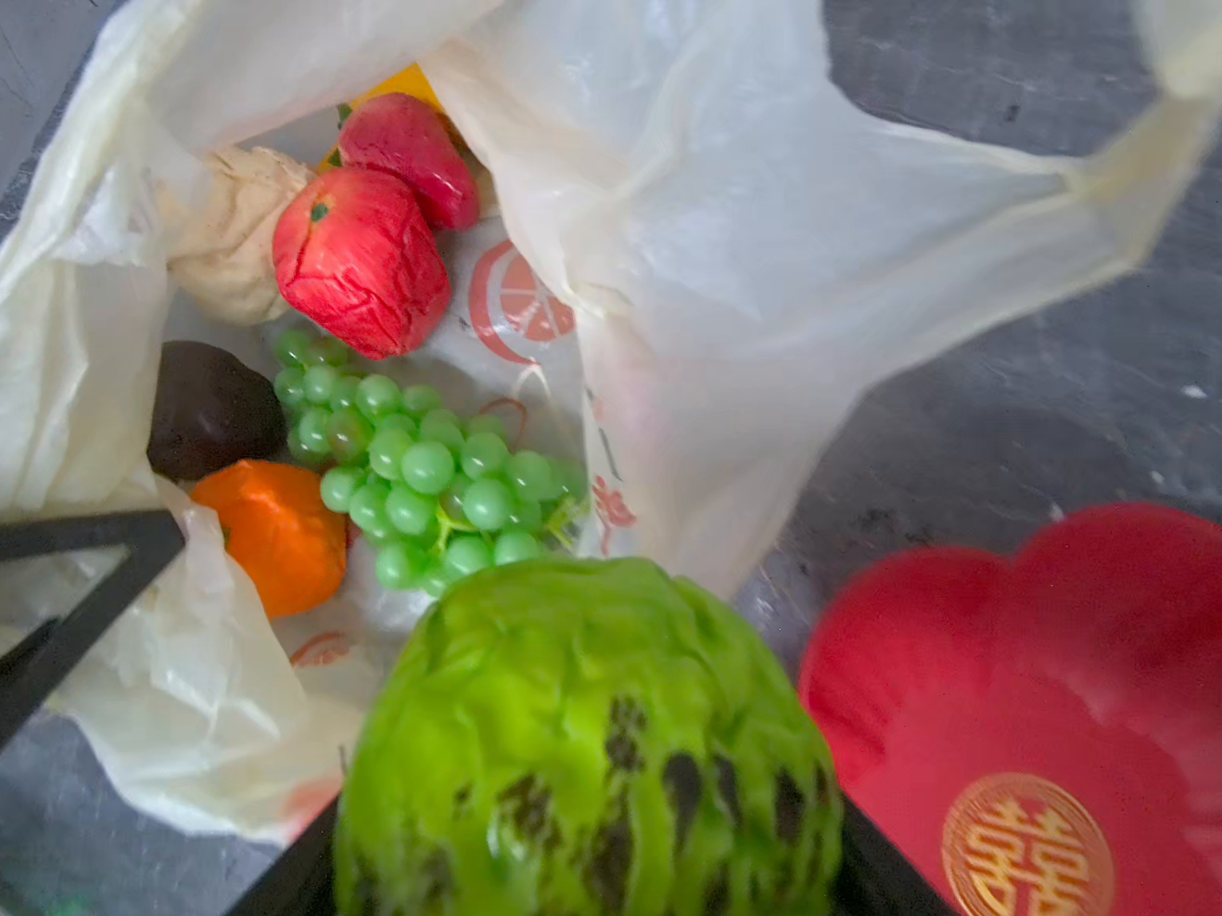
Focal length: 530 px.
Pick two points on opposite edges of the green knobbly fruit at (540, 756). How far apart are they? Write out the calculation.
Physical size: about 6.1 cm
Edge pixels: (355, 756), (831, 756)
Apparent size = 831 - 355 = 476 px
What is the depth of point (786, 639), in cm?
23.3
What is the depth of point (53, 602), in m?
0.17
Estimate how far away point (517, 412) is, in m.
0.26
